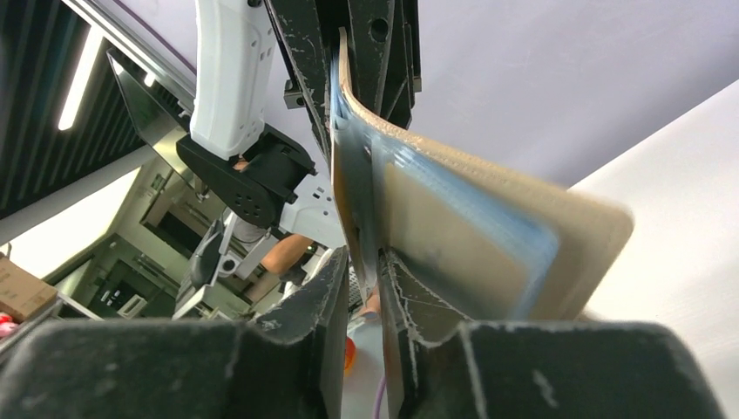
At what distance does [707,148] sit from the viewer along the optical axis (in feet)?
1.496

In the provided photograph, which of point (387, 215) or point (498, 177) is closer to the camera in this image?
point (498, 177)

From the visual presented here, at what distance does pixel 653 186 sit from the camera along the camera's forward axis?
0.481 metres

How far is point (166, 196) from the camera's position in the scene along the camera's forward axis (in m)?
4.721

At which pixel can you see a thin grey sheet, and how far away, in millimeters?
(355, 209), 145 millimeters

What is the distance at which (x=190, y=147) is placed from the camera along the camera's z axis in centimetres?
38.8

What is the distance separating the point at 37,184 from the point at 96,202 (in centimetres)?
72.2

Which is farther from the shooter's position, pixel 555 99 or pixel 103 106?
pixel 103 106

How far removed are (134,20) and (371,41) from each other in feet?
2.408

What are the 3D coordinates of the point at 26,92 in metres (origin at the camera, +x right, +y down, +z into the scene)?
(-2.348, -0.811, 2.574)

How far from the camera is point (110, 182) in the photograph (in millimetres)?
4023

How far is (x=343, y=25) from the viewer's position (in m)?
0.162

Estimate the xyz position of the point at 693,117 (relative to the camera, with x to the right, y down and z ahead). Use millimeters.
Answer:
(445, -128, 510)

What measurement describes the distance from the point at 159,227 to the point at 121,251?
49.8cm

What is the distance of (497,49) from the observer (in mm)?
577

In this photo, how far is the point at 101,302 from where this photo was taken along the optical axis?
4.395 m

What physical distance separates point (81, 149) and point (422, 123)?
4.027 meters

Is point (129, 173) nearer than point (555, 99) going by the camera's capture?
No
